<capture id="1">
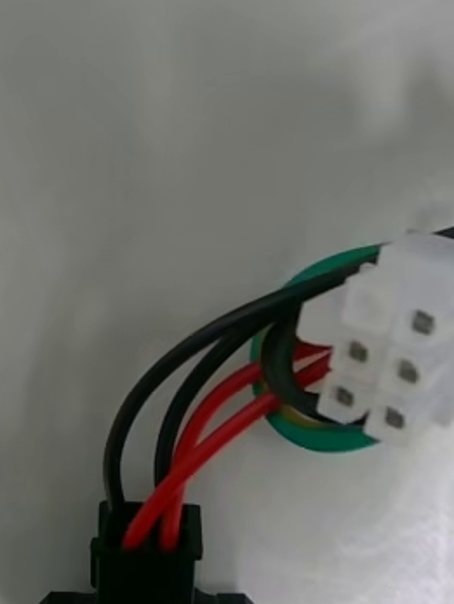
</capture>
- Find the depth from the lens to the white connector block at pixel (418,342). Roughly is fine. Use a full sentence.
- The camera sees the white connector block at pixel (418,342) at a depth of 7cm.
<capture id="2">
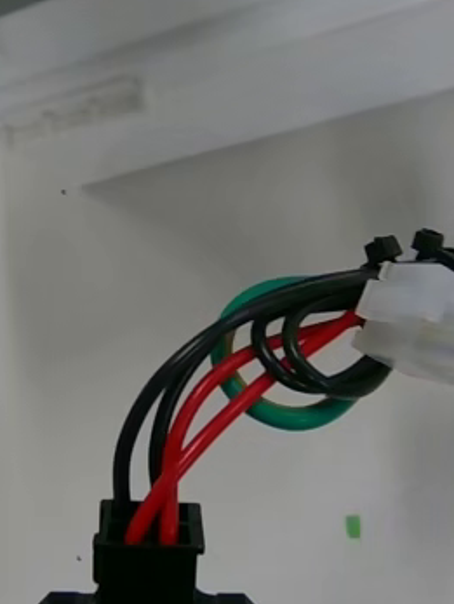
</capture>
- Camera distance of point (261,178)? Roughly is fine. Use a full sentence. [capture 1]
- The distance between the lens and point (261,178) is 9cm.
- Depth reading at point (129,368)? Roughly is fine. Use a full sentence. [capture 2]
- The estimated depth of point (129,368) from the camera is 29cm.
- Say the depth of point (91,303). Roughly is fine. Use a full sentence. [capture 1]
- The depth of point (91,303) is 9cm.
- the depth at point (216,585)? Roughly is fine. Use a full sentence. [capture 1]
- Point (216,585) lies at roughly 11cm from the camera.
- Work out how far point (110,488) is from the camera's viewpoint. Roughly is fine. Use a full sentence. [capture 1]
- The camera is separated from point (110,488) by 9cm.
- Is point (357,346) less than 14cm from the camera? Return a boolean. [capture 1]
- True
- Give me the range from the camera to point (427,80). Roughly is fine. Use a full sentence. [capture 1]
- The distance between the lens and point (427,80) is 9cm.
